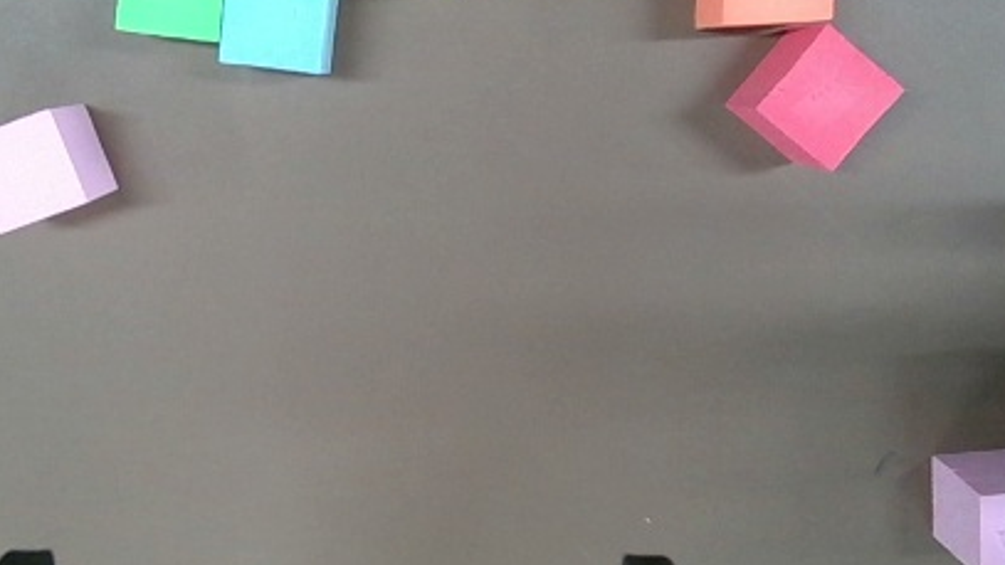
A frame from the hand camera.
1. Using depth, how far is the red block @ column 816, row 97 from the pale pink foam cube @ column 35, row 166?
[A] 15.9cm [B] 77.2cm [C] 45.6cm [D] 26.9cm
C
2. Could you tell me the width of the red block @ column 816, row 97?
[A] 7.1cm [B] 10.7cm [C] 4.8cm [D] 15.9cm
A
